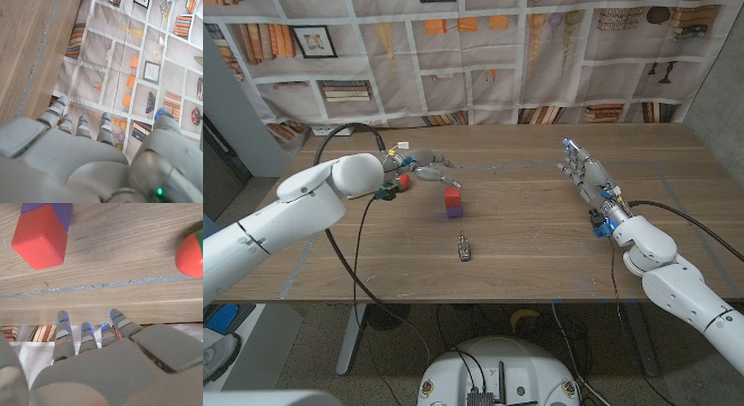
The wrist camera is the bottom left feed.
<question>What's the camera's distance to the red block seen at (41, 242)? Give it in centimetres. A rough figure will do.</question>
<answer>15</answer>
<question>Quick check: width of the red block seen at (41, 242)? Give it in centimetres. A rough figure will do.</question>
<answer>5</answer>
